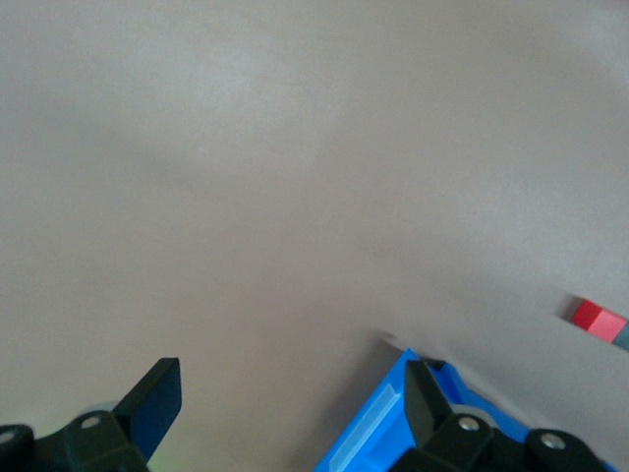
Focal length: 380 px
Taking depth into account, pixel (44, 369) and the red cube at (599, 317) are 791 millimeters apart.
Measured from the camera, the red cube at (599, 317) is 468 millimeters away.
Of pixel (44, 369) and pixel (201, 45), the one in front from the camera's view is pixel (201, 45).
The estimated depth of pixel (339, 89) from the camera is 469 millimeters.
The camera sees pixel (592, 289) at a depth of 483 millimeters.
